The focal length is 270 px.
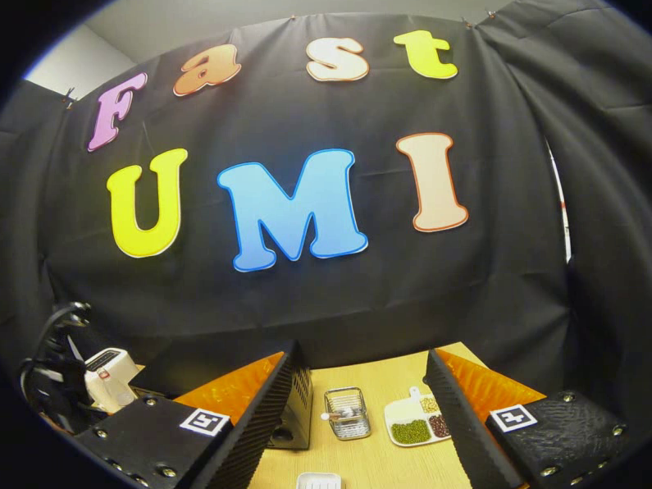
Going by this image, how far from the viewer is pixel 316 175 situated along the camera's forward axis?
642mm

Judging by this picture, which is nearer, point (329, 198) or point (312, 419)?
point (312, 419)

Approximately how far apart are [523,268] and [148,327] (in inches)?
45.44

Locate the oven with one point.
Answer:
(298, 409)

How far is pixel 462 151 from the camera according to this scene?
642mm

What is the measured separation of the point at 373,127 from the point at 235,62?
52.5 cm

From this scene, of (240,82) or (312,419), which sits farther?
(240,82)

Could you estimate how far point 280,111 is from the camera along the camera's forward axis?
2.058 ft

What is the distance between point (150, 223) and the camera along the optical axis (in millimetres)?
617

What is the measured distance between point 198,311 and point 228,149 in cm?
49.8

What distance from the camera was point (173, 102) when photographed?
60.4 cm

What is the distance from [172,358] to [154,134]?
0.768 meters

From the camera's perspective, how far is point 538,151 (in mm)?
576

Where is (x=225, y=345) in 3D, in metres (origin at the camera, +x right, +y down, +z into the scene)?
(-0.290, 0.316, 0.651)

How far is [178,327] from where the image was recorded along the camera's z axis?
64.2cm

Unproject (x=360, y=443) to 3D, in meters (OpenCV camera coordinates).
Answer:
(0.050, 0.427, 0.356)

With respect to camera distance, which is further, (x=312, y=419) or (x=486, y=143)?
(x=486, y=143)

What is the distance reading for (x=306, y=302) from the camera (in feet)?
2.145
